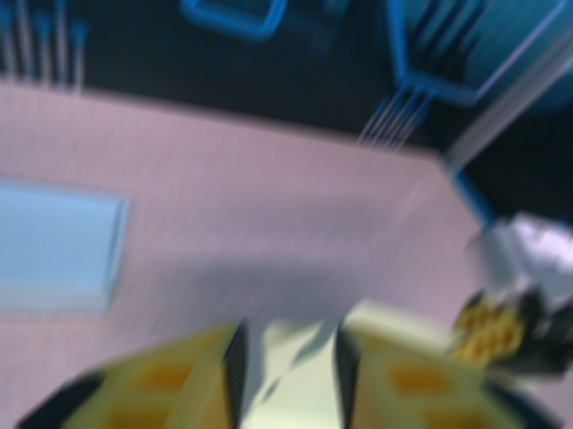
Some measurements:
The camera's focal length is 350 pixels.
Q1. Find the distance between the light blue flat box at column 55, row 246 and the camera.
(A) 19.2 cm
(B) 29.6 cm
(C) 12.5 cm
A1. B

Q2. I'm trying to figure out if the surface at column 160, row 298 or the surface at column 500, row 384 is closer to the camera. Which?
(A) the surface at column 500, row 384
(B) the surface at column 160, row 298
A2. A

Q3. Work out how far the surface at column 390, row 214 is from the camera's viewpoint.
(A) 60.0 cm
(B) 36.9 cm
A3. A

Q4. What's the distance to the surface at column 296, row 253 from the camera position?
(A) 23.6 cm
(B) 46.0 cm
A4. B

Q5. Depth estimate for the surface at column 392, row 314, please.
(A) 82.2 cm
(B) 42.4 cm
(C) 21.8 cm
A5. C

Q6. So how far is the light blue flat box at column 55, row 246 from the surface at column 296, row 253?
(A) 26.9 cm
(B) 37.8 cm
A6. A

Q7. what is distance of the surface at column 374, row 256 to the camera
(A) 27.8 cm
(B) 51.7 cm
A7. B

